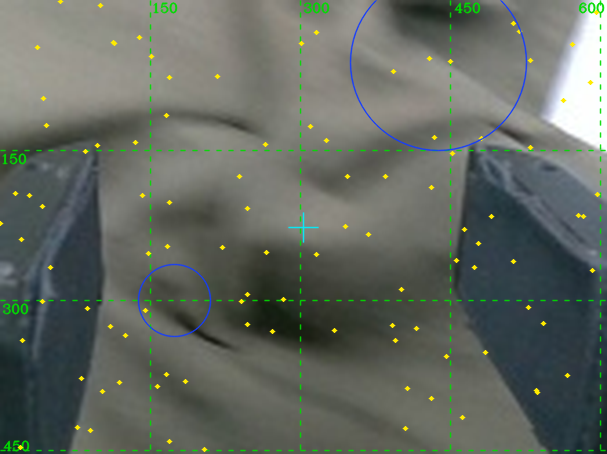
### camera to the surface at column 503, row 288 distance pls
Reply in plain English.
About 3.6 in from the camera.

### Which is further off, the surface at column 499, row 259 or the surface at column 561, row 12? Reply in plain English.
The surface at column 561, row 12 is deeper.

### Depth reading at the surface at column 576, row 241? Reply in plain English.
Approximately 3.1 in.

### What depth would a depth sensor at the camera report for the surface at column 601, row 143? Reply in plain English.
I'd say 7.6 in.

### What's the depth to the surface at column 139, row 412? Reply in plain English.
Approximately 5.4 in.

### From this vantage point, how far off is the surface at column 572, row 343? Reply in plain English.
Depth: 3.1 in.

